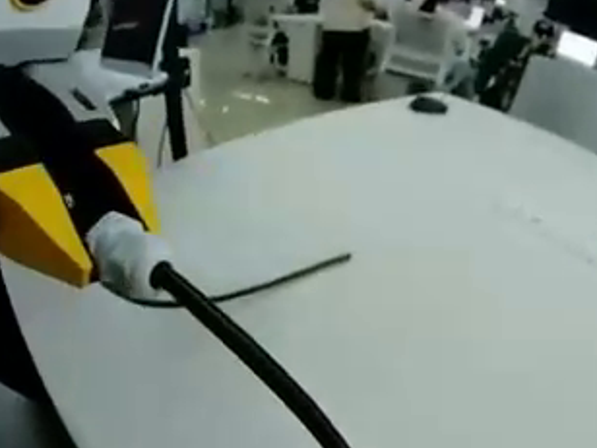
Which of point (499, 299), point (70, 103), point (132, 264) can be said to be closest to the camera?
point (132, 264)

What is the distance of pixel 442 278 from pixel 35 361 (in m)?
0.42

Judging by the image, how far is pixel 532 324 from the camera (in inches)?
13.93

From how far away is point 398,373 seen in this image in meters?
0.31

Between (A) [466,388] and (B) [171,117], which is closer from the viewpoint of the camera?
(A) [466,388]

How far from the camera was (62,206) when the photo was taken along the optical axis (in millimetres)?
124

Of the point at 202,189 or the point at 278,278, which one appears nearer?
the point at 278,278

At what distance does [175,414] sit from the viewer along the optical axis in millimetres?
278

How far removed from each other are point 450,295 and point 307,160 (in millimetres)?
356

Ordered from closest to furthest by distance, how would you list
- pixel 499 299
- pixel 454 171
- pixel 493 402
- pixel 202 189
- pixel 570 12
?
pixel 493 402
pixel 499 299
pixel 202 189
pixel 454 171
pixel 570 12

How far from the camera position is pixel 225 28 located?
209.86 inches

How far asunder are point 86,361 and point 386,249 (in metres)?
0.34

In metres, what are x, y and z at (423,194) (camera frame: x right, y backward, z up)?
(0.179, -0.578, 0.046)

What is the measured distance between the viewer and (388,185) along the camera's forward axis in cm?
60.0

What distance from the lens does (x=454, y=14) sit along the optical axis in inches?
106.12

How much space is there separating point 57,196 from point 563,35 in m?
3.91

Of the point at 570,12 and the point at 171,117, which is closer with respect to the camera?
the point at 171,117

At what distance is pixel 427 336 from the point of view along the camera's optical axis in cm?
34.3

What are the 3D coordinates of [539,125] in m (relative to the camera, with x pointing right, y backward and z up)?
(0.680, -1.034, 0.325)

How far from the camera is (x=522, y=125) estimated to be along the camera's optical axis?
1.00 metres

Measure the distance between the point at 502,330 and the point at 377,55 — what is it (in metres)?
3.64

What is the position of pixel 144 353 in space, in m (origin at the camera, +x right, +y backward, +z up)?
(-0.138, -0.329, -0.106)

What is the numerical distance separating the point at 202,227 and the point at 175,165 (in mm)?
214
